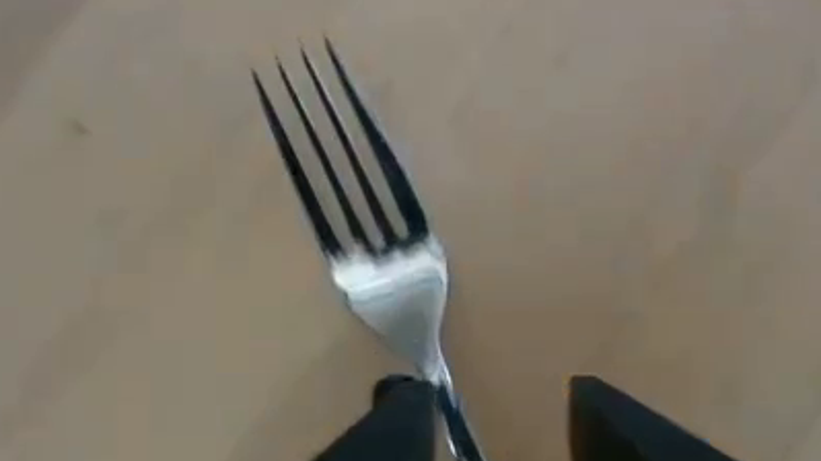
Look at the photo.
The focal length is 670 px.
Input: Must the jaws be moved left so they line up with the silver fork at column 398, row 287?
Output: Yes.
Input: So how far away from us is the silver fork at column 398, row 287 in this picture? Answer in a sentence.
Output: I'd say 148 mm.
